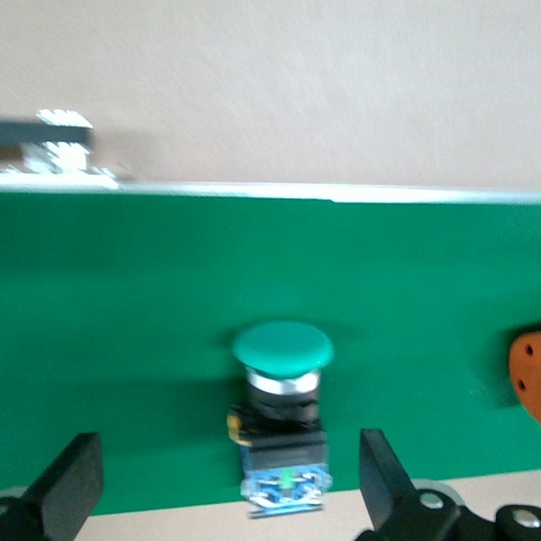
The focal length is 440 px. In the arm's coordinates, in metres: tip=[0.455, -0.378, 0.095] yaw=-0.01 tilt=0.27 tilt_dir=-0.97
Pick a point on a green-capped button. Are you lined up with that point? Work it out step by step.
Green-capped button: at (283, 413)
Where the gripper would land: (225, 393)
Offset right in the picture ~ 0.024 m
Offset up in the picture ~ -0.008 m
Picture right, in the arm's axes = (cos(yaw), sin(yaw)) = (cos(-0.01), sin(-0.01)) = (1.000, -0.010)
Picture up, in the arm's axes = (-sin(yaw), cos(yaw)) = (0.010, 1.000)
Move = offset right * picture right + offset up * picture up = 0.024 * (1.000, -0.010) + (-0.008) * (0.010, 1.000) = (0.024, -0.008) m
Goal = tip + move = (0.455, -0.378) + (0.024, -0.008) = (0.479, -0.386) m
Distance to move = sqrt(0.024**2 + (-0.008)**2) = 0.025 m
Lined up (within 0.02 m)? 0.025 >= 0.02, so no
